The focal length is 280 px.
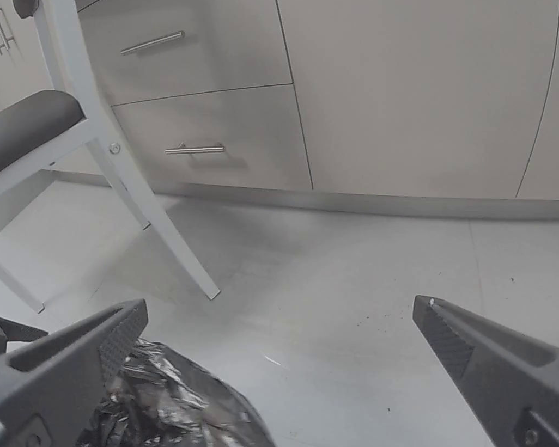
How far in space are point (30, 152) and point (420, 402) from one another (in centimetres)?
58.8

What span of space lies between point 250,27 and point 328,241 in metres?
0.44

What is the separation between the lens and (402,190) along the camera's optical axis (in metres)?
0.48

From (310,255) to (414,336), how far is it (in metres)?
0.25

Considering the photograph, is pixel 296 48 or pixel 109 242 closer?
pixel 296 48

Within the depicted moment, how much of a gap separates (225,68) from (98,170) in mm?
614

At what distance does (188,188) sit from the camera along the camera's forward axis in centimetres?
78.1

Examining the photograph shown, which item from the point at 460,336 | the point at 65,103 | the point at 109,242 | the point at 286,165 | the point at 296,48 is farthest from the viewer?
the point at 109,242

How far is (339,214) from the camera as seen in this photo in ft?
2.13

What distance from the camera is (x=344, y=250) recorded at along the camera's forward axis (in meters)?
0.58

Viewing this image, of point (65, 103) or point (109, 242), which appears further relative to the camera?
point (109, 242)

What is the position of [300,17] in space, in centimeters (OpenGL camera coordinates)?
(3.0, 27.2, -31.1)

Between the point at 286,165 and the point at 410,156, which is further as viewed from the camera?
the point at 286,165

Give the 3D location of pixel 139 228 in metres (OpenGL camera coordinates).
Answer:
(-0.394, -0.026, -0.756)

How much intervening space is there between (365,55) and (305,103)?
121 mm

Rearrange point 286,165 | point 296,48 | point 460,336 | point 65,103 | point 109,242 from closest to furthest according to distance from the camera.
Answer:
1. point 460,336
2. point 65,103
3. point 296,48
4. point 286,165
5. point 109,242

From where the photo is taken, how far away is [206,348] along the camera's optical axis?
0.49 m

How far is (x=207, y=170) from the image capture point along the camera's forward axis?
1.983 ft

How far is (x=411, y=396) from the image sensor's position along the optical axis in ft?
1.23

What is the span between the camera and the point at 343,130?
42.6 centimetres

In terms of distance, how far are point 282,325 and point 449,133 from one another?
16.41 inches

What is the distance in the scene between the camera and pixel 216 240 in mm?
673

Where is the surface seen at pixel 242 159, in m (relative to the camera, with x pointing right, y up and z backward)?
(-0.073, 0.125, -0.546)
